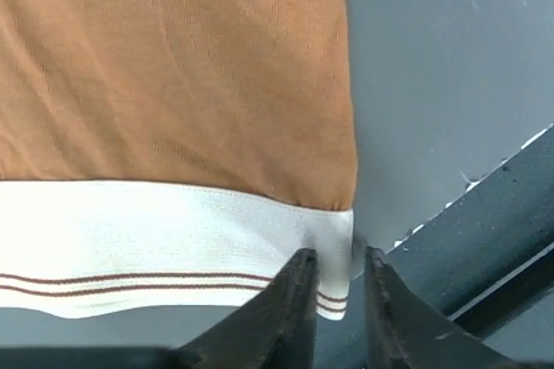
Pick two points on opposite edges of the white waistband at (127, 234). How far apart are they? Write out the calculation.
True size: about 3.8 cm
Opposite edges: (127, 308), (128, 183)
Size in pixels = sqrt((128 - 127)^2 + (308 - 183)^2) = 125 px
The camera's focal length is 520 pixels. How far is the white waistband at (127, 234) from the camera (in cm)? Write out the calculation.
Distance = focal length * true size / size in pixels = 520 * 3.8 / 125 = 15.8 cm
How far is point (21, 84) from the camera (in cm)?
13.6
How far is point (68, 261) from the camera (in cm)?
14.8
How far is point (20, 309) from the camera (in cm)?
16.3
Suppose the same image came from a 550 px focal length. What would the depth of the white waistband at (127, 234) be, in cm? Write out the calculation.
Distance = focal length * true size / size in pixels = 550 * 3.8 / 125 = 16.7 cm
